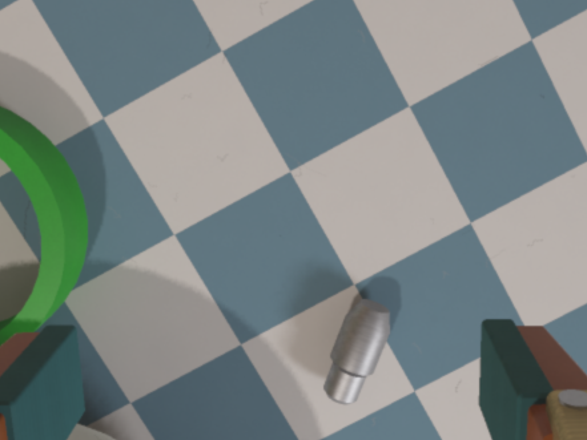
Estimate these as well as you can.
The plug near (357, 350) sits 25.9 centimetres from the camera.
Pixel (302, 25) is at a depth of 25.3 centimetres.
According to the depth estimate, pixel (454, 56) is 25.3 centimetres from the camera.
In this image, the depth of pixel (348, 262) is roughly 27.0 centimetres.
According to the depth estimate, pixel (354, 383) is 26.4 centimetres from the camera.
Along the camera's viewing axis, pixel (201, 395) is 28.3 centimetres out.
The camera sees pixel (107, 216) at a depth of 27.0 centimetres.
